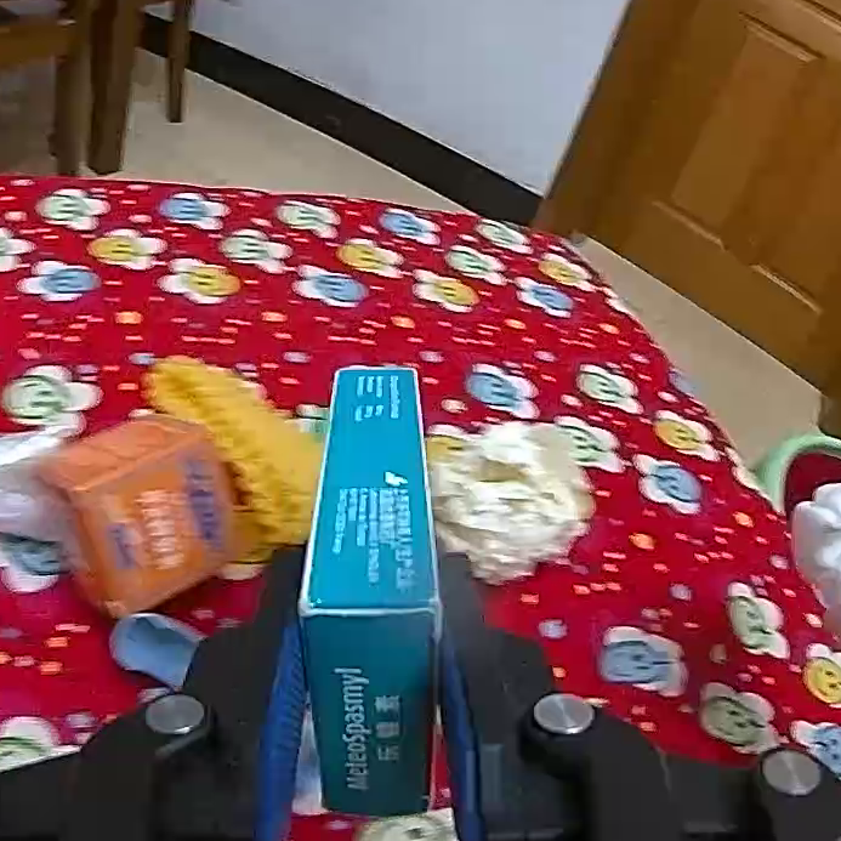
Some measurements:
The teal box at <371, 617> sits 9.2 centimetres from the camera.
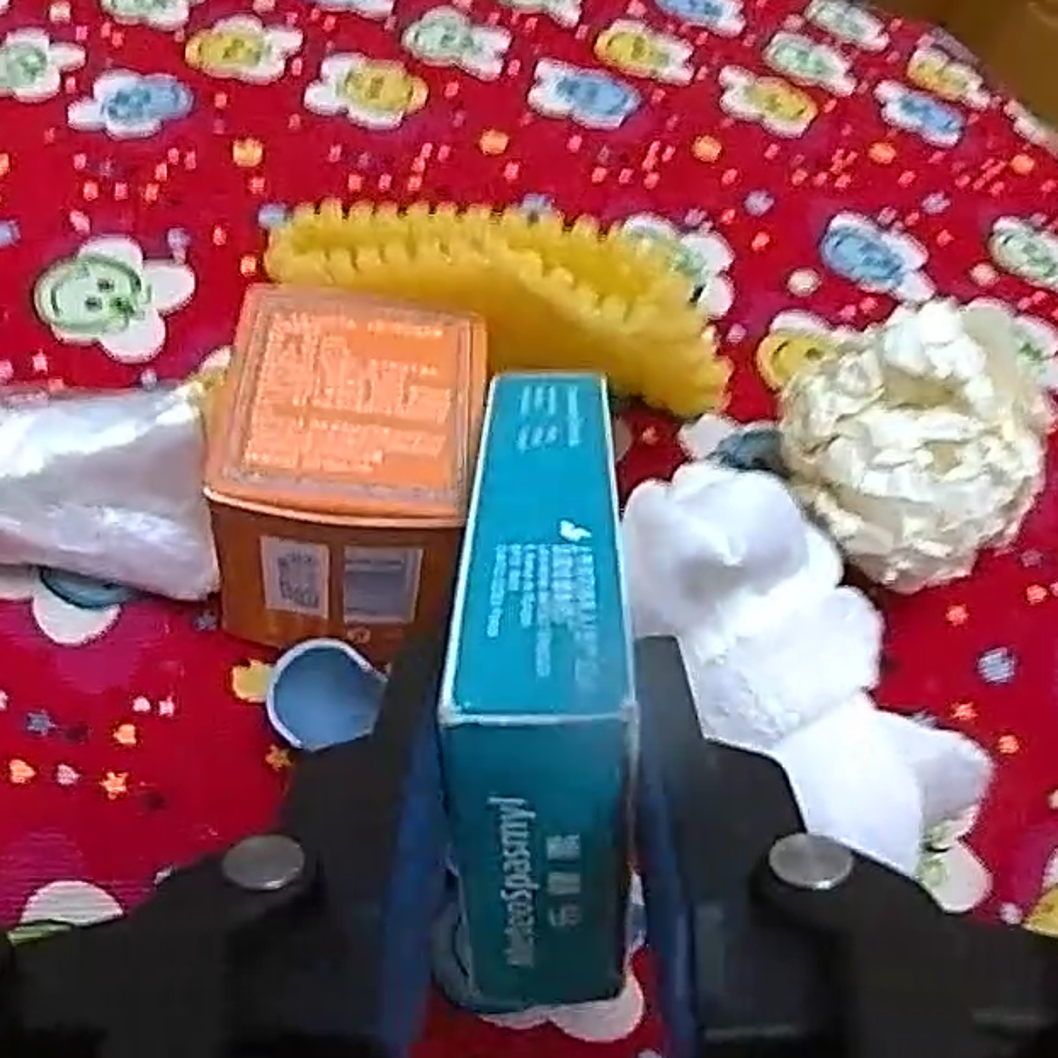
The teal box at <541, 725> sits 9.6 centimetres from the camera.
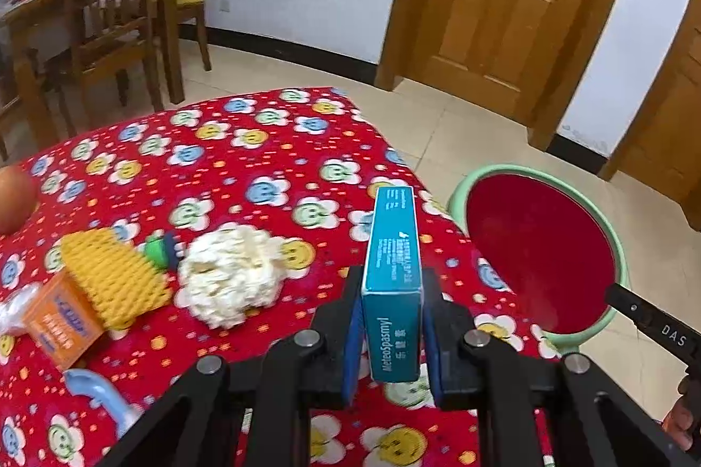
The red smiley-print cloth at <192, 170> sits 27.1 centimetres from the camera.
